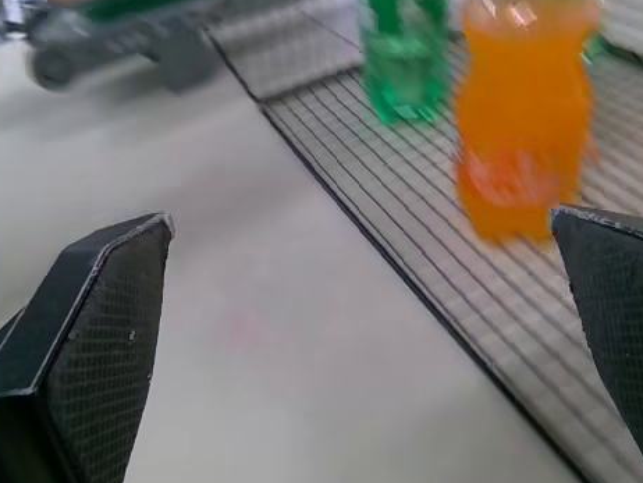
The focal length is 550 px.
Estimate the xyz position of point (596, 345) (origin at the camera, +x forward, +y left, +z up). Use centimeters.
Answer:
(9.2, -4.5, -1.7)

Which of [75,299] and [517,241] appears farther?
[517,241]

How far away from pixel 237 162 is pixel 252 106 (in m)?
0.079

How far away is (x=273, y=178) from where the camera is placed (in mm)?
384

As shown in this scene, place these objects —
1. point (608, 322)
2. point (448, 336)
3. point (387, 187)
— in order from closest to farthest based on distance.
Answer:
point (608, 322)
point (448, 336)
point (387, 187)

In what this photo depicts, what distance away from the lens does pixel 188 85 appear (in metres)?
0.489

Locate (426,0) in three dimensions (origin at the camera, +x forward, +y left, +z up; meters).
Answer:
(0.344, -0.067, 0.155)

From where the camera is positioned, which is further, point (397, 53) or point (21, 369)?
point (397, 53)

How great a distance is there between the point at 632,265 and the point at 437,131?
330 millimetres

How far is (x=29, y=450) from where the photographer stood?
0.061 metres

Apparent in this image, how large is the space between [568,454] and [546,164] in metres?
0.142

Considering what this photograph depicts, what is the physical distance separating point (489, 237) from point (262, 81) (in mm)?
272

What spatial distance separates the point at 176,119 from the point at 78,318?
0.427 meters

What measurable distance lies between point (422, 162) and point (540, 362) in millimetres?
166

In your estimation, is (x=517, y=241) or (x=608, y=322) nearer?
(x=608, y=322)

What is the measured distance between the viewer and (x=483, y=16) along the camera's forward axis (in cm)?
23.7

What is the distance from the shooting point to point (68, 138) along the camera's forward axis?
0.471 m

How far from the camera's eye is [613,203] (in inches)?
12.34

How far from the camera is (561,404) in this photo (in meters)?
0.235

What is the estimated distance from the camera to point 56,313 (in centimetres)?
6.6

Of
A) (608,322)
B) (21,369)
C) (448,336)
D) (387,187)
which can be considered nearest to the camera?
(21,369)

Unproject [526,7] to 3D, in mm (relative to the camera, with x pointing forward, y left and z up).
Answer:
(230, -88, 101)

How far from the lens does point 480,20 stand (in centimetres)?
23.9
